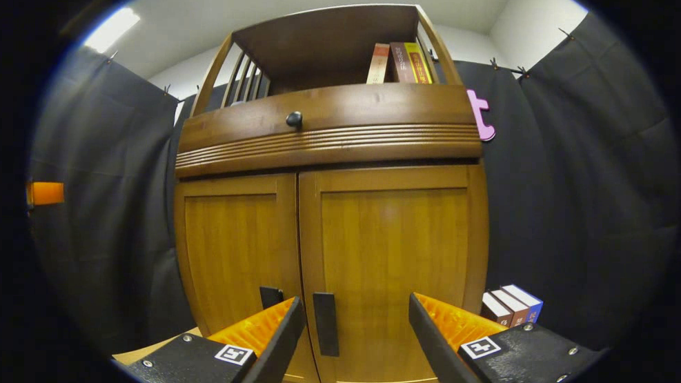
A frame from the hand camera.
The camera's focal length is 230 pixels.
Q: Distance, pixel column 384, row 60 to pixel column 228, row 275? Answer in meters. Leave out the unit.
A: 0.671
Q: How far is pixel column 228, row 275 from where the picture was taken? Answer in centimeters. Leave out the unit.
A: 31.9
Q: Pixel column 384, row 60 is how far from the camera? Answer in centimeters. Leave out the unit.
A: 49.4
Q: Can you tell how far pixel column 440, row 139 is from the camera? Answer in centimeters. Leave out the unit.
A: 29.6
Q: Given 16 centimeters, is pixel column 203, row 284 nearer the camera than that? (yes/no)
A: no
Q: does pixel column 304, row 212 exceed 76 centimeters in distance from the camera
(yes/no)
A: no
